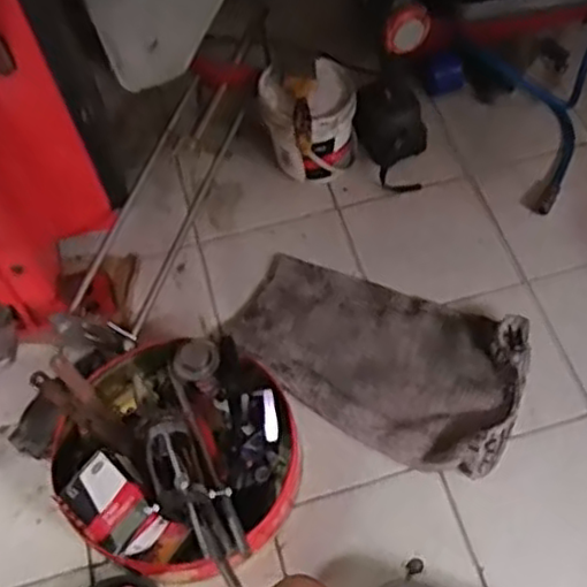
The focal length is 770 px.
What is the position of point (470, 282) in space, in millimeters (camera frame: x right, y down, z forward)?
(233, -14, 1001)

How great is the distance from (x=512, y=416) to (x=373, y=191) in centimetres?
40.0

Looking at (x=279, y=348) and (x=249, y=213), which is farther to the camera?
(x=249, y=213)

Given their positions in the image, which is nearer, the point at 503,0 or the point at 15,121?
the point at 15,121

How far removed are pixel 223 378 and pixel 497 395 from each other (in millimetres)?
318

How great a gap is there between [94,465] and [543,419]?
1.633ft

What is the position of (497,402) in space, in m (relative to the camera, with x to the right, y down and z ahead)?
(0.238, 0.127, 0.875)

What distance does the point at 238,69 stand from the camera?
3.665ft

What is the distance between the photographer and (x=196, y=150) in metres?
1.051

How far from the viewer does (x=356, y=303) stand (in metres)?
0.982

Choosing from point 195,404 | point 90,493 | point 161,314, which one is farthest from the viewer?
point 161,314

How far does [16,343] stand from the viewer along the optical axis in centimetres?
91.2

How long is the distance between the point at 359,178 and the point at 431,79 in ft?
0.693

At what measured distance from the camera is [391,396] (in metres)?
0.904

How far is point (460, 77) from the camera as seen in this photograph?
1194 millimetres

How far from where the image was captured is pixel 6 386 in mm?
958

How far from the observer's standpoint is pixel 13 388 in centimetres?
94.8

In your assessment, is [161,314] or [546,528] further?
[161,314]

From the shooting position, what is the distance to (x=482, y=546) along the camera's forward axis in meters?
0.804

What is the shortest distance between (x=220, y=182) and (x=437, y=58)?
393mm

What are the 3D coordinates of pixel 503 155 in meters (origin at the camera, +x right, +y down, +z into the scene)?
(0.304, -0.199, 1.106)

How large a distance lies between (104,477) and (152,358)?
0.181 metres

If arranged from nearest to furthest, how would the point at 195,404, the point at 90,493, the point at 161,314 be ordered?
1. the point at 90,493
2. the point at 195,404
3. the point at 161,314
